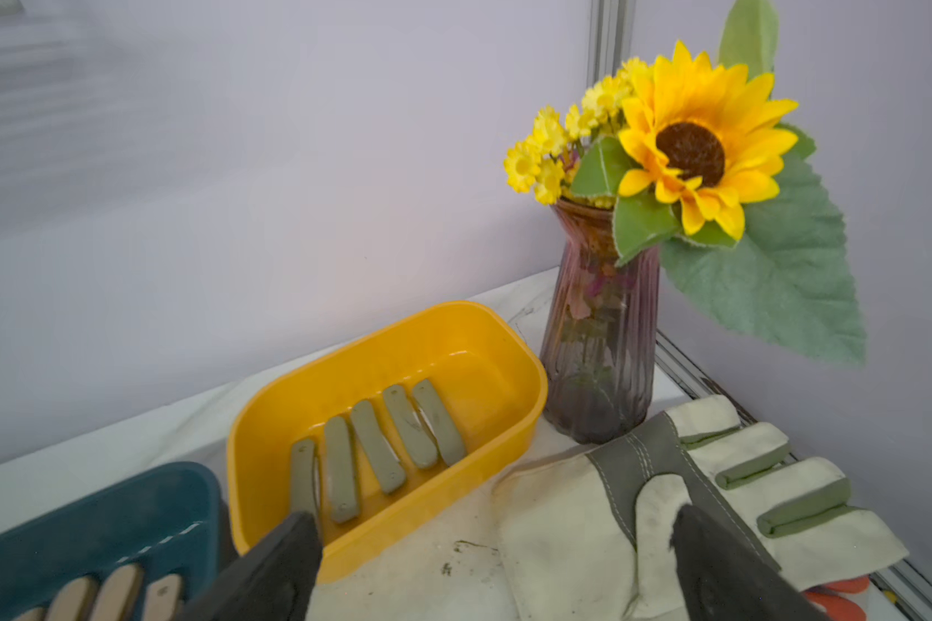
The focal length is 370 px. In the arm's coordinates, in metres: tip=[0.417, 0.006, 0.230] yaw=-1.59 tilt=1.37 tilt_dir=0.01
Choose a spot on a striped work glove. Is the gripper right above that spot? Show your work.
Striped work glove: pixel (626, 509)
Where the gripper would land: below the picture
Error right in the picture ≈ 0.078 m
Error up in the picture ≈ 0.094 m
Picture right, in the arm's axes = (cos(yaw), sin(yaw)) = (cos(-1.59), sin(-1.59)) = (-0.019, -1.000)
Picture up, in the arm's axes = (-sin(yaw), cos(yaw)) = (1.000, -0.019)
Move = error right · picture right + error up · picture up = 0.078 · (-0.019, -1.000) + 0.094 · (1.000, -0.019) = (0.093, -0.080) m
Goal = tip + move = (0.417, 0.006) + (0.093, -0.080) = (0.510, -0.074) m
Length of the move = √(0.093² + (-0.080)²) = 0.123 m
Lined up (within 0.02 m)? 0.123 ≥ 0.02, so no
